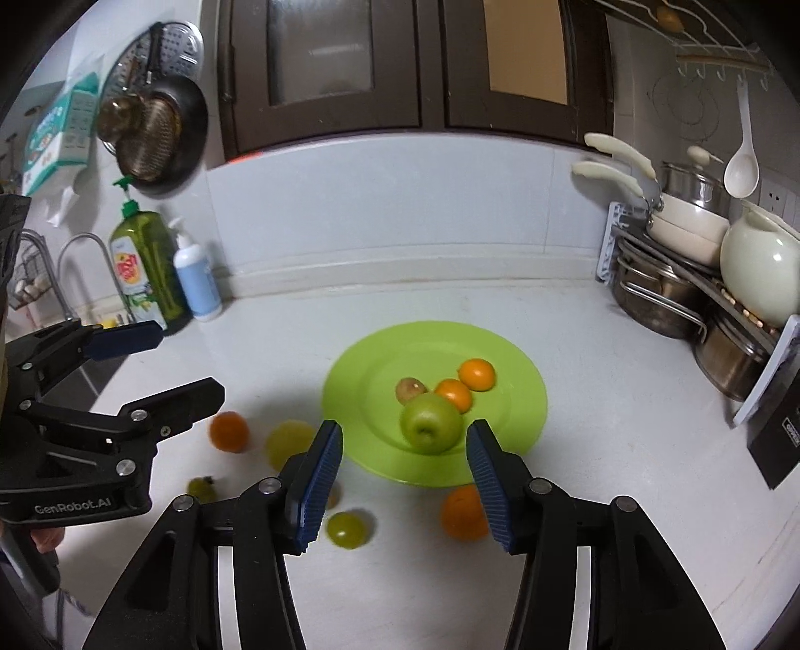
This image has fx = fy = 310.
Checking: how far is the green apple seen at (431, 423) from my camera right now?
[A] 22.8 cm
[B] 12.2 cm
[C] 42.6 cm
[A]
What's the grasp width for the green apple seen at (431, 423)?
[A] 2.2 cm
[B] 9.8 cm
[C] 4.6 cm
[C]
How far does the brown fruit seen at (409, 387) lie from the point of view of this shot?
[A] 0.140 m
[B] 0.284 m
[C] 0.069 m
[B]
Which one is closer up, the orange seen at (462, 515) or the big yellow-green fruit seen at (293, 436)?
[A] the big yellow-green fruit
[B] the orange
[B]
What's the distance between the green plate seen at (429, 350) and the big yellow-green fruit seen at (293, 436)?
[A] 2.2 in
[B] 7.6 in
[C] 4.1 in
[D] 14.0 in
[B]
